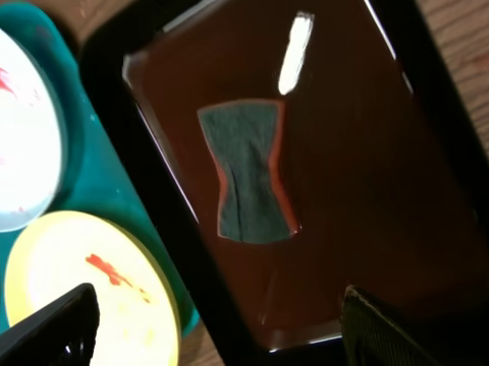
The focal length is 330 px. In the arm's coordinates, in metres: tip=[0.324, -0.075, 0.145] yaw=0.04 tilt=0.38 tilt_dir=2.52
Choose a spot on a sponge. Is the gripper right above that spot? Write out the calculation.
Sponge: at (250, 174)
Going straight down, the gripper lands at: (277, 199)
Gap right in the image ≈ -0.016 m
Gap up in the image ≈ 0.017 m
Image right, in the arm's axes = (cos(yaw), sin(yaw)) = (cos(0.04), sin(0.04)) = (0.999, 0.040)
Image up, in the arm's axes = (-sin(yaw), cos(yaw)) = (-0.040, 0.999)
Move = gap right * image right + gap up * image up = -0.016 * (0.999, 0.040) + 0.017 * (-0.040, 0.999) = (-0.017, 0.016) m
Goal = tip + move = (0.324, -0.075) + (-0.017, 0.016) = (0.307, -0.059) m
Distance to move = sqrt((-0.017)^2 + 0.016^2) = 0.023 m
Lined up (within 0.02 m)? 0.023 >= 0.02, so no
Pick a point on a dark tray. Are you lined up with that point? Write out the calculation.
Dark tray: at (384, 153)
Going straight down, the gripper lands at: (277, 199)
Gap right in the image ≈ 0.062 m
Gap up in the image ≈ 0.031 m
Image right, in the arm's axes = (cos(yaw), sin(yaw)) = (cos(0.04), sin(0.04)) = (0.999, 0.040)
Image up, in the arm's axes = (-sin(yaw), cos(yaw)) = (-0.040, 0.999)
Move = gap right * image right + gap up * image up = 0.062 * (0.999, 0.040) + 0.031 * (-0.040, 0.999) = (0.061, 0.033) m
Goal = tip + move = (0.324, -0.075) + (0.061, 0.033) = (0.385, -0.042) m
Distance to move = sqrt(0.061^2 + 0.033^2) = 0.069 m
Lined up (within 0.02 m)? 0.069 >= 0.02, so no
